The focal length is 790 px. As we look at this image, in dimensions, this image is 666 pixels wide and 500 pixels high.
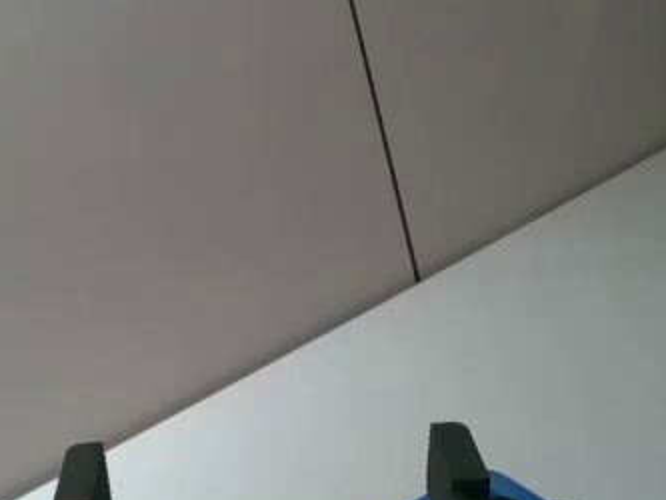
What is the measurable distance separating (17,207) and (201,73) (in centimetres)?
15.1

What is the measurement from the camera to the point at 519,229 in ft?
2.357

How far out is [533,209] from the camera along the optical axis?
2.380ft

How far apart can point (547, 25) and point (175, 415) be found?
446 mm

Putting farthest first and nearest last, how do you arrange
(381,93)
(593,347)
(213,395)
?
(381,93) → (213,395) → (593,347)

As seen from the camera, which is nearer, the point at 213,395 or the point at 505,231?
the point at 213,395

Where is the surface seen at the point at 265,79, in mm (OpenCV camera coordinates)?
(-48, -120, 548)

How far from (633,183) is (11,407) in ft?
1.854

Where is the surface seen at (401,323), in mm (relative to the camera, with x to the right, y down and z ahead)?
(49, 54, 608)

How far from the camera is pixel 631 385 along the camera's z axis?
491 mm

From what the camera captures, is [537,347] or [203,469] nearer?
[203,469]

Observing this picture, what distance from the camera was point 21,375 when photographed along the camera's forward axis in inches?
19.03

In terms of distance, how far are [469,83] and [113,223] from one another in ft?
1.044

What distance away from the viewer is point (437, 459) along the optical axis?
0.174 m

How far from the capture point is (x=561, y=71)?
2.329 feet

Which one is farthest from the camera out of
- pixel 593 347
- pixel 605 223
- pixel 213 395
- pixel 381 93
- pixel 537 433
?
pixel 605 223

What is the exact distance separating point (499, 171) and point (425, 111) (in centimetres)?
9.8

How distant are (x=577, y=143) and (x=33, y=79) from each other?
490 millimetres

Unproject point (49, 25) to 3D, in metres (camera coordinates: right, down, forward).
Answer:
(-0.173, -0.137, 0.455)

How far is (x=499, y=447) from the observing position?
0.462 m

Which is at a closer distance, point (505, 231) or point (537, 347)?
point (537, 347)

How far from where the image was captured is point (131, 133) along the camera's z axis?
498mm

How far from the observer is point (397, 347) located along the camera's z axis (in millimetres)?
579
